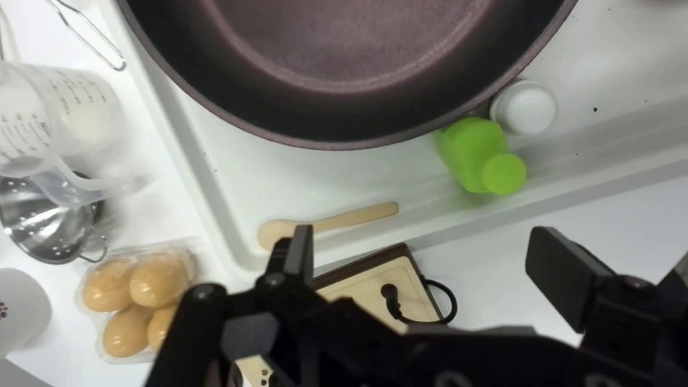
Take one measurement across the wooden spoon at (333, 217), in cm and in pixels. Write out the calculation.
True size ≈ 12.3 cm
Edge pixels: (257, 239), (387, 202)
Size in the image = √((387 − 257)² + (239 − 202)²) = 135 px
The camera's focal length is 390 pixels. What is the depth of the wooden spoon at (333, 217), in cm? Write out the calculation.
Distance from the camera = focal length × true size / size in the image = 390 × 12.3 / 135 = 35.5 cm
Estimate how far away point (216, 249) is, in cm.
34.6
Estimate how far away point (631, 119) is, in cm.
29.0
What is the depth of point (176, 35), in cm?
29.1
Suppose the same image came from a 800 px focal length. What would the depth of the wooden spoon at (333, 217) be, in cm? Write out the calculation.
Distance from the camera = focal length × true size / size in the image = 800 × 12.3 / 135 = 72.9 cm
